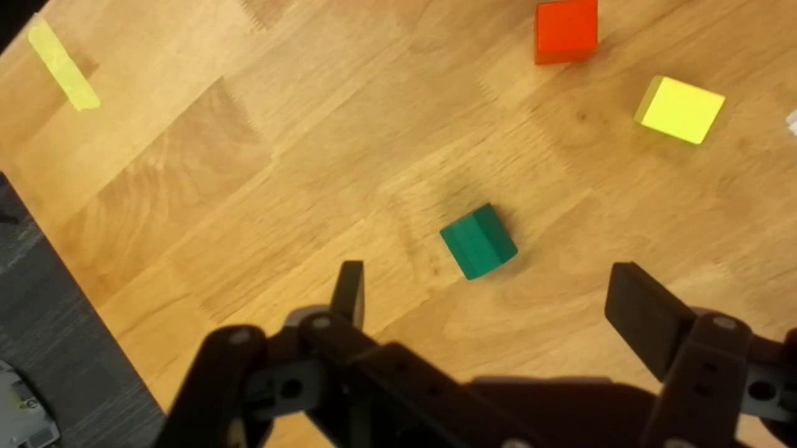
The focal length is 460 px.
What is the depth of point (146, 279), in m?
0.391
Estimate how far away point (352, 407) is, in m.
0.096
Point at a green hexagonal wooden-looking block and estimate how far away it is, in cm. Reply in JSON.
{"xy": [477, 243], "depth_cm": 28.3}
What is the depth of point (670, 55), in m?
0.279
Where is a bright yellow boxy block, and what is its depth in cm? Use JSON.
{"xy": [681, 111], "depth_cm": 25.6}
